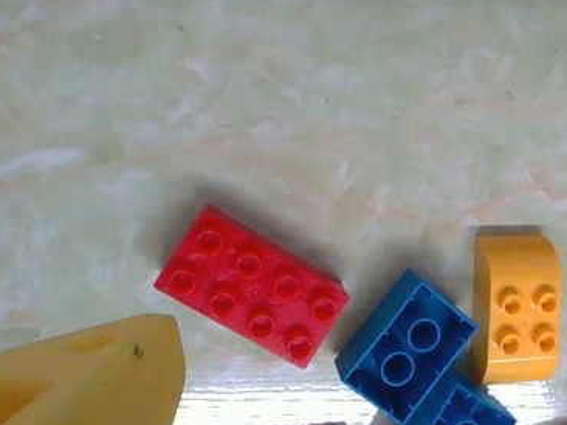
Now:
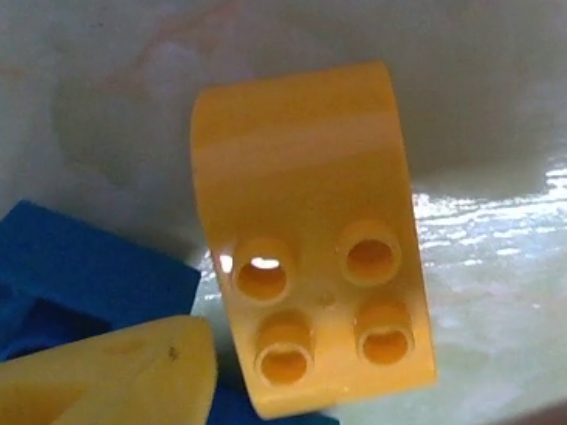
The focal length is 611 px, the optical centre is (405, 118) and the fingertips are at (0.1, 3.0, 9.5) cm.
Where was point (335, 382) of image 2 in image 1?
[526, 357]
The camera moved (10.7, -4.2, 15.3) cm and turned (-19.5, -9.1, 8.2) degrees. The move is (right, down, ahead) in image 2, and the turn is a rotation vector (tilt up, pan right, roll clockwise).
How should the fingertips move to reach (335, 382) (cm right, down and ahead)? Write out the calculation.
Same point in image 1: (526, 357)
Lens distortion: small
With the camera's turn undone = (526, 357) rotated by (19.5, 9.1, -8.2) degrees = (638, 118)
Shift in x = 638 - 335 = 303 px
Pixels from centre = 638 - 405 = 233 px
Depth = (focal length * move right - pixels from centre * move ahead) / shift = (611 * 10.7 - 233 * 15.3) / 303 = (6537.7 - 3564.9) / 303 = 2972.8 / 303 = 9.8 cm
Right of the camera = (x - centre x) * depth / focal length = (335 - 405) * 9.8 / 611 = -1.1 cm
Down from the camera = (y - centre y) * depth / focal length = (382 - 118) * 9.8 / 611 = 4.2 cm
Offset = (right, down, depth) - fingertips = (-1.1, 4.2, 9.8) - (0.1, 3.0, 9.5) = (-1.2, 1.2, 0.3) cm
If I closed now, would that point be between the fingertips? maybe
